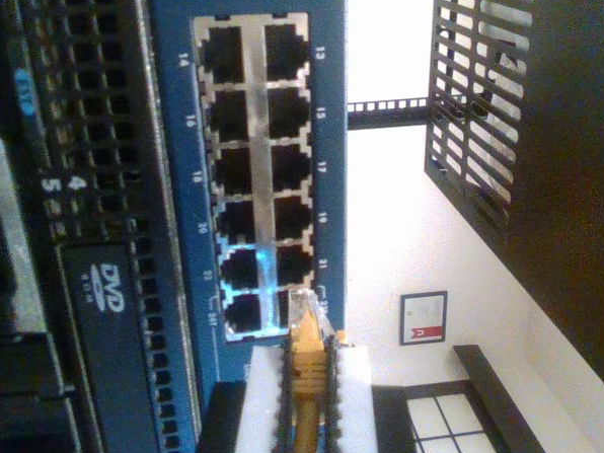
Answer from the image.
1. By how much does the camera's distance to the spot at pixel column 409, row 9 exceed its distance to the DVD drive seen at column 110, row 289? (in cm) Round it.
It's 236 centimetres farther away.
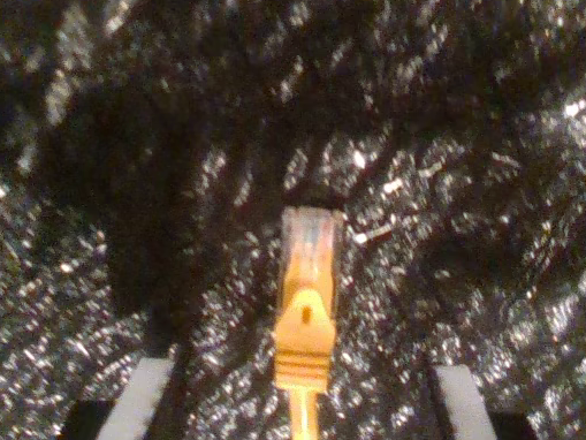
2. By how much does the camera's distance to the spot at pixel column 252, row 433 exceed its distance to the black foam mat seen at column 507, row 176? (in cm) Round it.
It's 3 centimetres farther away.
